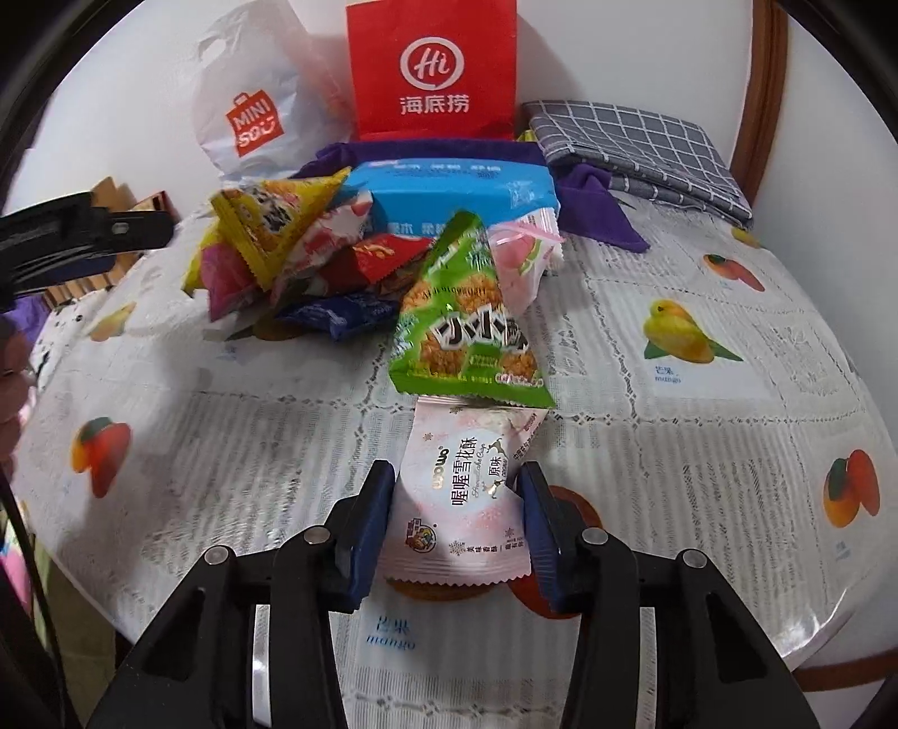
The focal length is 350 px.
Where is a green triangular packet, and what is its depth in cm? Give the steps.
Pixel: (466, 331)
Endpoints: (392, 356), (507, 310)
Size in the image = √((507 - 392)² + (356 - 310)²) = 124 px
Real size ≈ 4.8 cm
Depth = focal length × real size / size in the image = 350 × 4.8 / 124 = 13.5 cm
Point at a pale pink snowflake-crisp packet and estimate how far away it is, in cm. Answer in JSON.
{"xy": [466, 494], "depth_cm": 10.4}
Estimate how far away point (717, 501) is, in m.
0.12
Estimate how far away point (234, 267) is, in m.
0.18
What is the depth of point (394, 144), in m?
0.40
